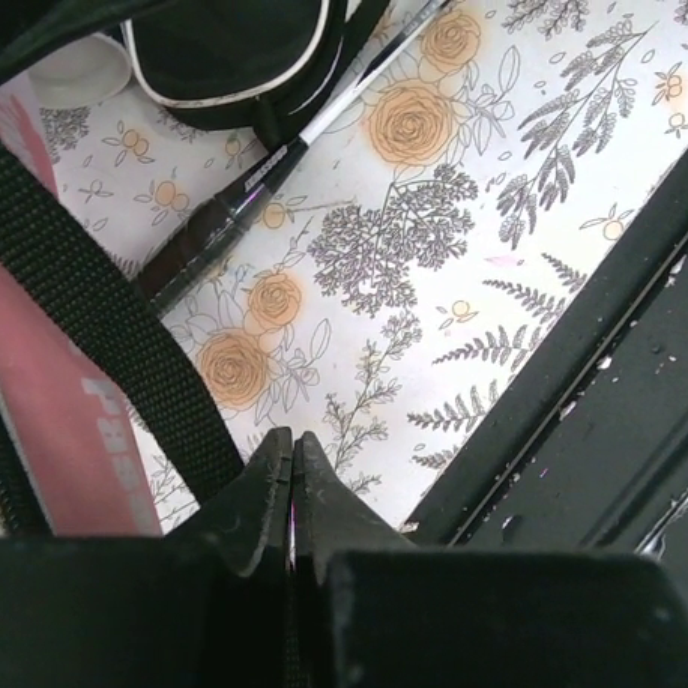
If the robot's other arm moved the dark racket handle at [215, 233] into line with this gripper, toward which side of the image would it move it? right
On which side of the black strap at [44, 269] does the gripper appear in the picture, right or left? right
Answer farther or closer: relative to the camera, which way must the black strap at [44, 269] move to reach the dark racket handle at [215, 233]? farther
